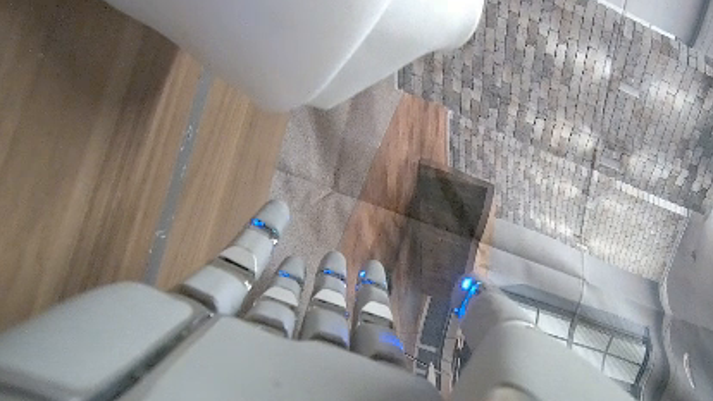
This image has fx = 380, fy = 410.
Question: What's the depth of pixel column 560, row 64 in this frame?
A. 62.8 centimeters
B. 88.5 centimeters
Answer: A

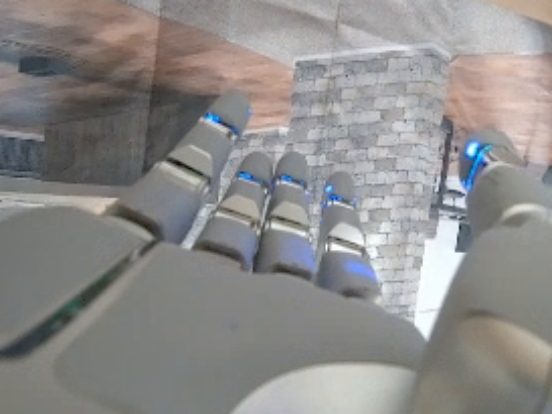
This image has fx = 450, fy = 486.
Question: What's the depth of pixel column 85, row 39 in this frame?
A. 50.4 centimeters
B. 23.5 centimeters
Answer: A

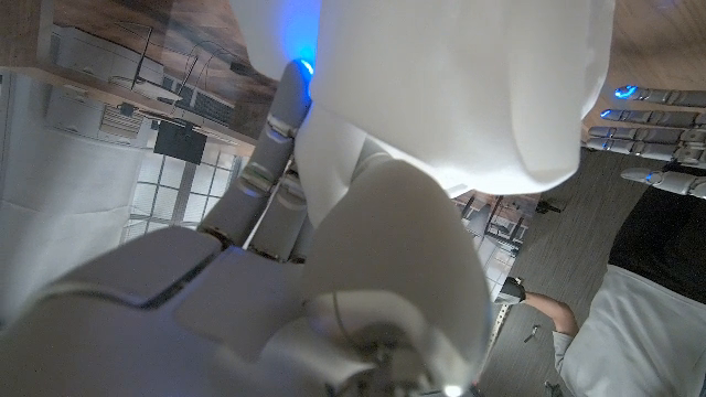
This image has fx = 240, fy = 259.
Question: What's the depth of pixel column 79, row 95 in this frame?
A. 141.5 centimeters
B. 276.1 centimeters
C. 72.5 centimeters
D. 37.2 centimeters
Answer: D

